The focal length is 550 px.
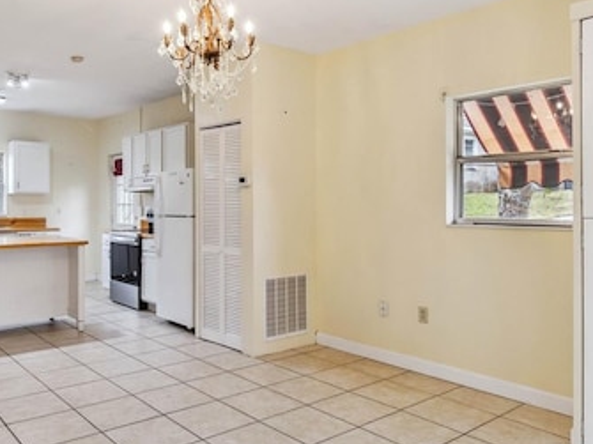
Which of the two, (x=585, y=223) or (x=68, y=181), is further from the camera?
(x=68, y=181)

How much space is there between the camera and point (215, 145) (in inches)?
195

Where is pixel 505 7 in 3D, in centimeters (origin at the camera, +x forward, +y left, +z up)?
(386, -132, 138)

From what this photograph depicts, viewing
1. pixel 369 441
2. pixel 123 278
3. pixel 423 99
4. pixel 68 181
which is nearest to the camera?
pixel 369 441

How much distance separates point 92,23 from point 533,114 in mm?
3151

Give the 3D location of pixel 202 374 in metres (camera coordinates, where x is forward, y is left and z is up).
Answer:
(4.02, 0.71, -1.14)

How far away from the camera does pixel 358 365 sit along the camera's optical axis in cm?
441

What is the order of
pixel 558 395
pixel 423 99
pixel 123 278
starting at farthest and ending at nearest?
pixel 123 278 → pixel 423 99 → pixel 558 395

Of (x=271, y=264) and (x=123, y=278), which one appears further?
(x=123, y=278)

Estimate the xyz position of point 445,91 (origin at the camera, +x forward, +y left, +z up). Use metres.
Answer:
(4.12, -1.02, 0.92)

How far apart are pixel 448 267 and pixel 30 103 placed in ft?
18.7

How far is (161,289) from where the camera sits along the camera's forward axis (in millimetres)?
5680

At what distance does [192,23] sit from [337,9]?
1043mm

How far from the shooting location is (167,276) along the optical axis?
560 cm

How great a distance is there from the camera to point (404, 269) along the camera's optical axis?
4.38 m

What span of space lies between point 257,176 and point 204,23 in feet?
5.89

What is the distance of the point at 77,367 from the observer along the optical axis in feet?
13.4

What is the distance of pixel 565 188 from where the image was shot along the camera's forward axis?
3683 millimetres

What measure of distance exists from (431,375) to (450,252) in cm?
93

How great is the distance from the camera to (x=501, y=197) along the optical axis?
3980 mm

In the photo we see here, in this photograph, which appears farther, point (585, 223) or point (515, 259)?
point (515, 259)

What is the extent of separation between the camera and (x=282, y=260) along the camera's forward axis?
4753mm

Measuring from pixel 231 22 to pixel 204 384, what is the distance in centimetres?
238
